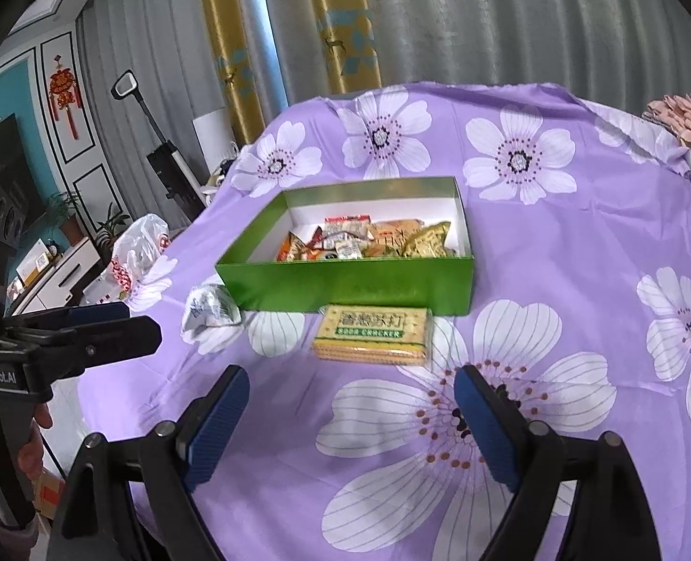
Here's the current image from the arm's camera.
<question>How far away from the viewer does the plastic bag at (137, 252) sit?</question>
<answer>728 mm.</answer>
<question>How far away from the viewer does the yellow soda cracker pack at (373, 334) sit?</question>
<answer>250 mm.</answer>
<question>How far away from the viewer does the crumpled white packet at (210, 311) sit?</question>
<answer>314 mm.</answer>
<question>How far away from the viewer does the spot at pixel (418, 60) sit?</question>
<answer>754 mm.</answer>
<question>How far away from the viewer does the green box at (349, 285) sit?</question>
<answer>272 mm.</answer>
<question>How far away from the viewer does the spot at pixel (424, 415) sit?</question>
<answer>194 mm.</answer>
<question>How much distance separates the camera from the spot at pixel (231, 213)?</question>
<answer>587 mm.</answer>
